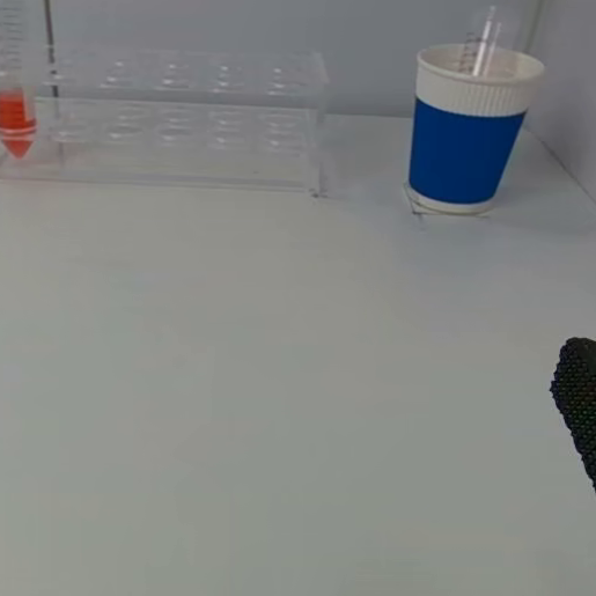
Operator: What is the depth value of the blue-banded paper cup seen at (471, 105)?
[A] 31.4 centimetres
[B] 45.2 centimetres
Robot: [B] 45.2 centimetres
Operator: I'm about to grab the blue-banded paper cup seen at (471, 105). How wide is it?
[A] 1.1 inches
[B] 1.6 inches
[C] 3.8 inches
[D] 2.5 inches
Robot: [D] 2.5 inches
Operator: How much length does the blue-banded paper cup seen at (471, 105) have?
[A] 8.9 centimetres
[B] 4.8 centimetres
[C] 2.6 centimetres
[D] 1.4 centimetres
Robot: [A] 8.9 centimetres
